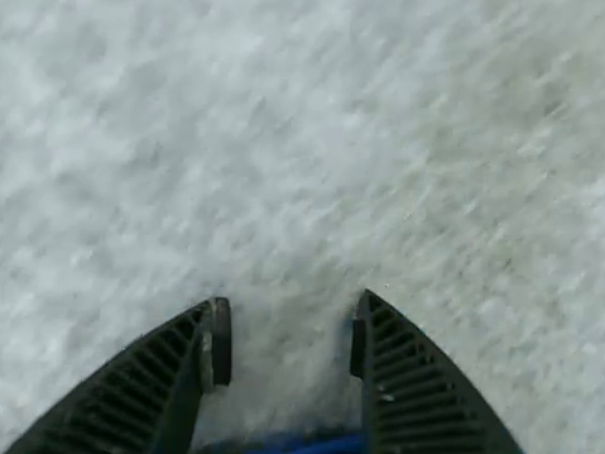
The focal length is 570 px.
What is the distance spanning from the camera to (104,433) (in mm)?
87

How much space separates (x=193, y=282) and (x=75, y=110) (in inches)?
1.56

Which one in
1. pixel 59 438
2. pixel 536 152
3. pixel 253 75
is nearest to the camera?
pixel 59 438

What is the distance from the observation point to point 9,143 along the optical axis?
0.098 metres

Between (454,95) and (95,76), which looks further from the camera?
(454,95)

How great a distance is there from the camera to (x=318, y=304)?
0.400 feet

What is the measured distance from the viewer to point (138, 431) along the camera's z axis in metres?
0.088

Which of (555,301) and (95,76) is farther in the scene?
(555,301)

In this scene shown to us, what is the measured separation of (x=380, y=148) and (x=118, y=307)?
0.061 m

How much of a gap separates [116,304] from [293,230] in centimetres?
3.8

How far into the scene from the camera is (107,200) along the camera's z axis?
4.14 inches

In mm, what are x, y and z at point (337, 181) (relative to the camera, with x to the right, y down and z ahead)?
(7, -9, 117)

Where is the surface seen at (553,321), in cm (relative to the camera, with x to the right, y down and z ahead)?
(5.8, 2.2, 14.0)

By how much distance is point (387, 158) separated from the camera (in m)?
0.119

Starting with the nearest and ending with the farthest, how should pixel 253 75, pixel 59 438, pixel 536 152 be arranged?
1. pixel 59 438
2. pixel 253 75
3. pixel 536 152

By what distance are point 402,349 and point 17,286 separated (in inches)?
2.85

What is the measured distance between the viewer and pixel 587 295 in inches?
5.54

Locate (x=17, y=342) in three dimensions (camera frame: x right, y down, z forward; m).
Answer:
(-0.055, 0.022, 0.106)

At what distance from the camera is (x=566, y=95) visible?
12.8 centimetres

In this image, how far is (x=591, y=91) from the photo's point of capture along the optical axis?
129mm

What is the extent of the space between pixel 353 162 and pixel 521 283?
50 mm

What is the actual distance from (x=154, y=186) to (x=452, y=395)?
6.4 cm

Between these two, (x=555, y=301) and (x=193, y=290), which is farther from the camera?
(x=555, y=301)
